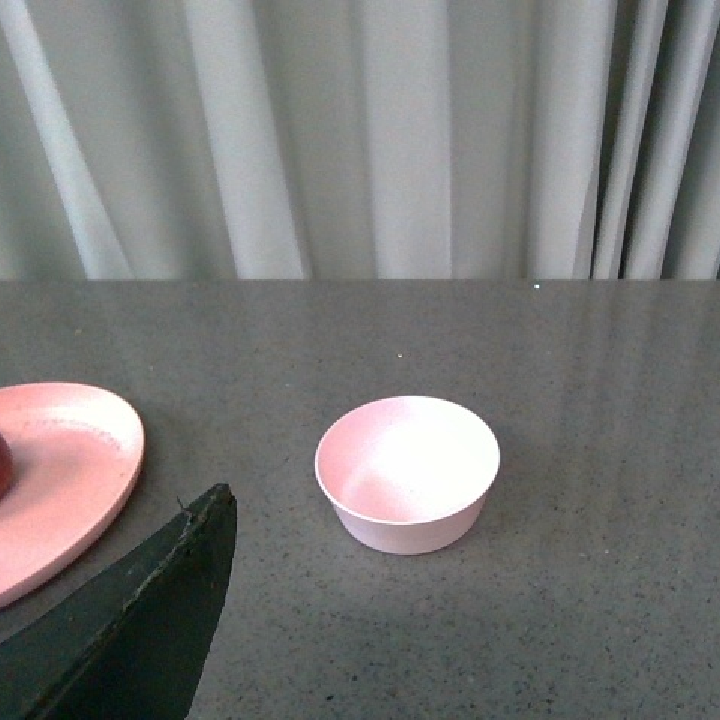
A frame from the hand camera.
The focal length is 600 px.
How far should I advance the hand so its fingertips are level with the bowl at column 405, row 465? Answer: 10.8 inches.
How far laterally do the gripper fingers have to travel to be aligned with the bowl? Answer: Left 1.2 inches.
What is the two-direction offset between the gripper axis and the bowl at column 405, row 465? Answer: Left 1.2 inches, then down 8.5 inches.
